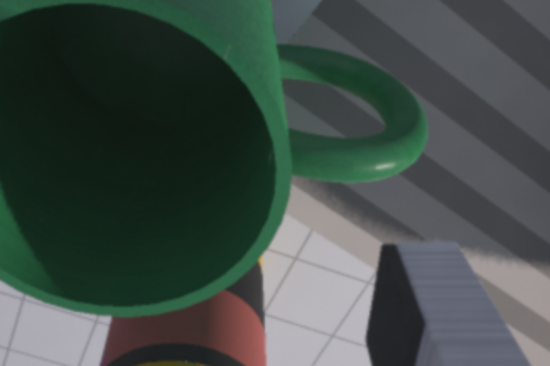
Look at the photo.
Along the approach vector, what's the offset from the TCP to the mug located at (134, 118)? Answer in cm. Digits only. 11.7
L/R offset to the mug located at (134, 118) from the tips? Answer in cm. 1.6 to the left
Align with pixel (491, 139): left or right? right
